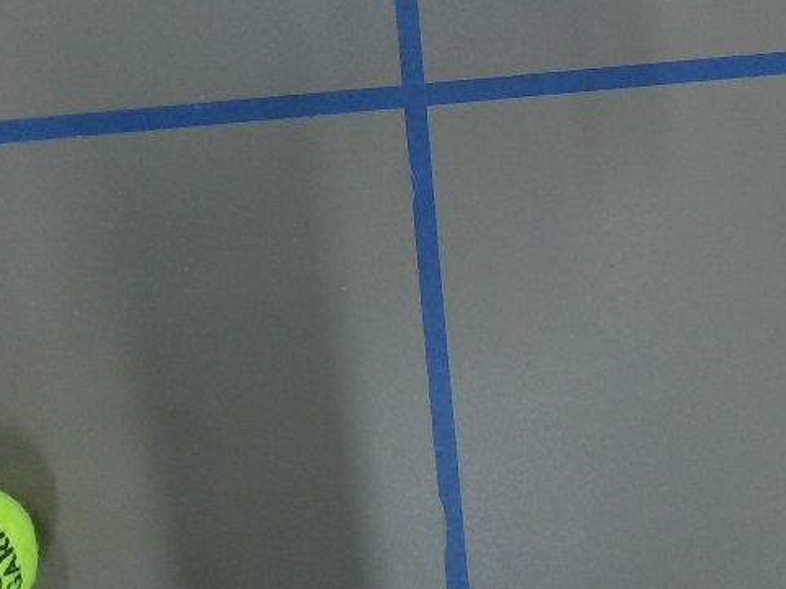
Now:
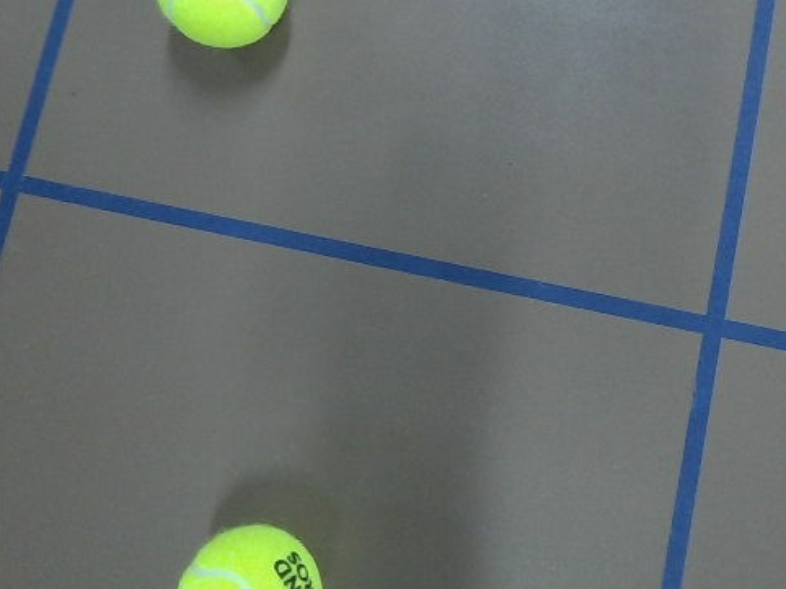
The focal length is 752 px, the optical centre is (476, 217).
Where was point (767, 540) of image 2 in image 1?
[539, 316]
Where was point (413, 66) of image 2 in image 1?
out of view
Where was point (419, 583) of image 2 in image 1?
[168, 484]
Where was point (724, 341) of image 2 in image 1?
[436, 110]
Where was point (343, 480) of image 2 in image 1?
[42, 401]
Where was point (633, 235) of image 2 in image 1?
[296, 16]
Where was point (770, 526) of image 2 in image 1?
[538, 300]
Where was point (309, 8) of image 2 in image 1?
out of view
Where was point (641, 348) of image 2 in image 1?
[342, 146]
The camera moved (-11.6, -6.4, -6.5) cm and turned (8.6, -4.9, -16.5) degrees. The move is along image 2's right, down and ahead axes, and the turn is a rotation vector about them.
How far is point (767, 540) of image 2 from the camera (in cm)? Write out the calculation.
In image 1: (539, 316)
Lens distortion: small
Without the rotation = (539, 316) rotated by (-8.6, 4.9, 16.5) degrees = (558, 458)
Shift in x = 558 - 767 = -209 px
Pixels from centre = 558 - 476 = 82 px
Depth = (focal length * move right - pixels from centre * move ahead) / shift = (752 * (-11.6) - 82 * (-6.5)) / (-209) = (-8723.2 - (-533)) / (-209) = -8190.2 / (-209) = 39.2 cm
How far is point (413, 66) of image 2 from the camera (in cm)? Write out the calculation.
In image 1: out of view, so can't triangulate
Depth by eye ~ 43.0 cm
